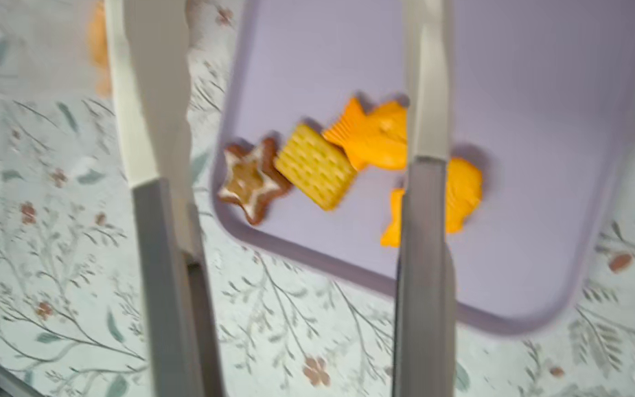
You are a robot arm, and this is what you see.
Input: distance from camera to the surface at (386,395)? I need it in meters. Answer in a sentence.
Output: From the lens, the surface at (386,395) is about 0.278 meters away.
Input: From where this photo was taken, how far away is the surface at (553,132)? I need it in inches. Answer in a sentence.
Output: The surface at (553,132) lies at roughly 9.6 inches from the camera.
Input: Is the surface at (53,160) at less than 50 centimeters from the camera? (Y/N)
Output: Y
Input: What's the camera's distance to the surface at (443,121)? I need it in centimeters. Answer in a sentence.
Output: From where the picture was taken, the surface at (443,121) is about 7.8 centimeters away.
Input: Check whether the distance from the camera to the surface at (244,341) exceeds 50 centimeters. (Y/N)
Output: N
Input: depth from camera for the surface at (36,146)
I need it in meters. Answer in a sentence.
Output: The surface at (36,146) is at a depth of 0.386 meters.
